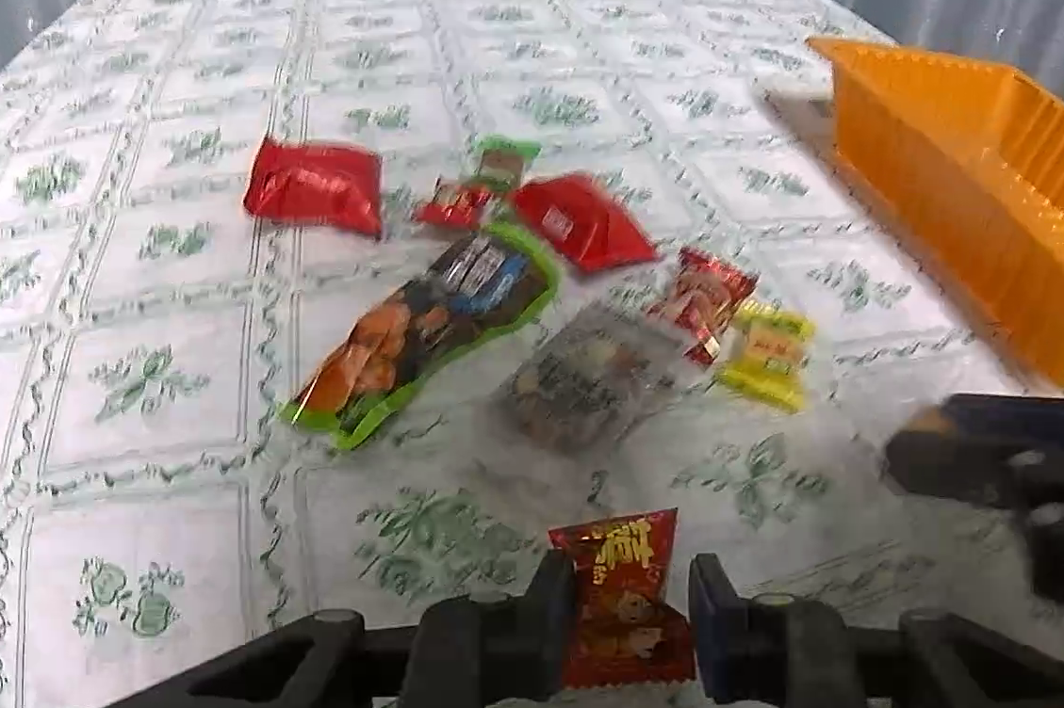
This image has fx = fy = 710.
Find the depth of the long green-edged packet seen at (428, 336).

The long green-edged packet seen at (428, 336) sits about 22.7 centimetres away.

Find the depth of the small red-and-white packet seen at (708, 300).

The small red-and-white packet seen at (708, 300) sits about 27.1 centimetres away.

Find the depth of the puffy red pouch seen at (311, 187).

The puffy red pouch seen at (311, 187) sits about 26.8 centimetres away.

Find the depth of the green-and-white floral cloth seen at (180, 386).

The green-and-white floral cloth seen at (180, 386) sits about 21.5 centimetres away.

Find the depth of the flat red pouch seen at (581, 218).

The flat red pouch seen at (581, 218) sits about 28.5 centimetres away.

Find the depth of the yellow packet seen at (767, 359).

The yellow packet seen at (767, 359) sits about 25.7 centimetres away.

